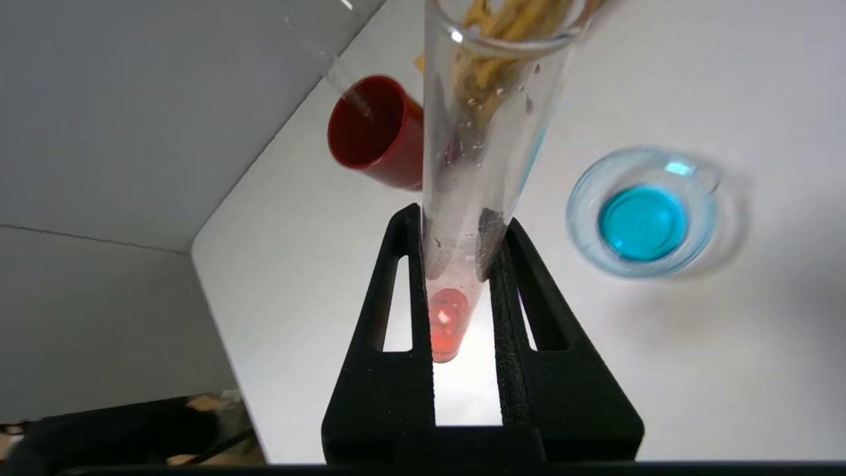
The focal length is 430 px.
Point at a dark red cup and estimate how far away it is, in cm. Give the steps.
Position in the image: (365, 146)
Opposite edges: (373, 177), (378, 75)
Size in pixels = √((378 - 373)² + (177 - 75)²) = 102 px
Actual size ≈ 8.8 cm
Depth = focal length × actual size / size in pixels = 430 × 8.8 / 102 = 37.1 cm
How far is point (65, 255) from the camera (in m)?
0.527
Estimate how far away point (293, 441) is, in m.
0.443
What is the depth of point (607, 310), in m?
0.315
